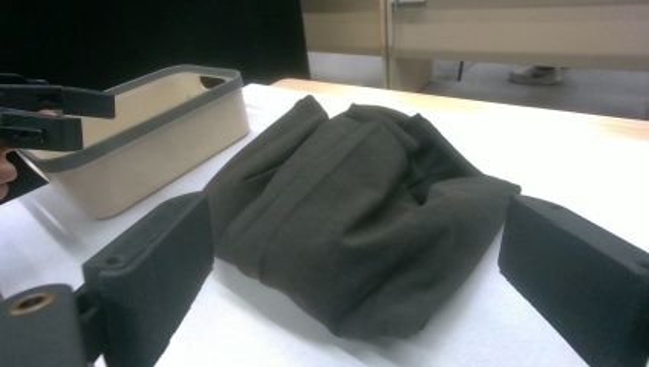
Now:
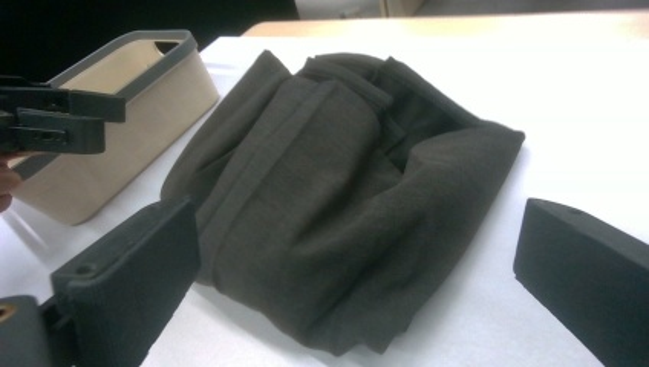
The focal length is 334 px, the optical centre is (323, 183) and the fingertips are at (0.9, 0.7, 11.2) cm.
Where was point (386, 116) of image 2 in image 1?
[411, 158]
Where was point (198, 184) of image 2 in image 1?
[243, 189]
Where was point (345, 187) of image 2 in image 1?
[381, 203]
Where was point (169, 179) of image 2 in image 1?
[211, 185]
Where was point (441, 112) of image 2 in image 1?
[453, 163]
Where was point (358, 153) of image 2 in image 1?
[392, 179]
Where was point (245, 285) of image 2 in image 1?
[294, 268]
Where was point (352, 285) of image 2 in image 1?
[384, 279]
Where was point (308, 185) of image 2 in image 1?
[351, 197]
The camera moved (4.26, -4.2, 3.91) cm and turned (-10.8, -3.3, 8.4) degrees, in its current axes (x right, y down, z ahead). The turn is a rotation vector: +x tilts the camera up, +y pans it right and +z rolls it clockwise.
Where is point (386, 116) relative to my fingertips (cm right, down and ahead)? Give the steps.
Same point in image 1: (411, 158)
Lens distortion: small
With the camera's turn undone = (411, 158) rotated by (10.8, 3.3, -8.4) degrees = (426, 77)
Parallax in x = 426 - 386 = 40 px
Pixels from centre = 426 - 323 = 103 px
Depth = (focal length * move right - pixels from centre * move ahead) / parallax = (334 * 4.26 - 103 * 3.91) / 40 = (1422.84 - 402.73) / 40 = 1020.11 / 40 = 25.5 cm
Right of the camera = (x - centre x) * depth / focal length = (386 - 323) * 25.5 / 334 = 4.8 cm
Down from the camera = (y - centre y) * depth / focal length = (116 - 183) * 25.5 / 334 = -5.1 cm
From the fingertips = (right, down, depth) - fingertips = (4.8, -5.1, 25.5) - (0.9, 0.7, 11.2) = (3.9, -5.8, 14.3) cm
Between the fingers? no
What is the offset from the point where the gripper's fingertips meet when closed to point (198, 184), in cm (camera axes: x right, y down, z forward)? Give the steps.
Same point in image 1: (243, 189)
Lens distortion: small
With the camera's turn undone = (243, 189) rotated by (10.8, 3.3, -8.4) degrees = (259, 136)
Parallax in x = 259 - 198 = 61 px
Pixels from centre = 259 - 323 = -64 px
Depth = (focal length * move right - pixels from centre * move ahead) / parallax = (334 * 4.26 - (-64) * 3.91) / 61 = (1422.84 - (-250.24)) / 61 = 1673.08 / 61 = 27.4 cm
Right of the camera = (x - centre x) * depth / focal length = (198 - 323) * 27.4 / 334 = -10.3 cm
Down from the camera = (y - centre y) * depth / focal length = (184 - 183) * 27.4 / 334 = 0.1 cm
From the fingertips = (right, down, depth) - fingertips = (-10.3, 0.1, 27.4) - (0.9, 0.7, 11.2) = (-11.2, -0.6, 16.2) cm
Between the fingers? no
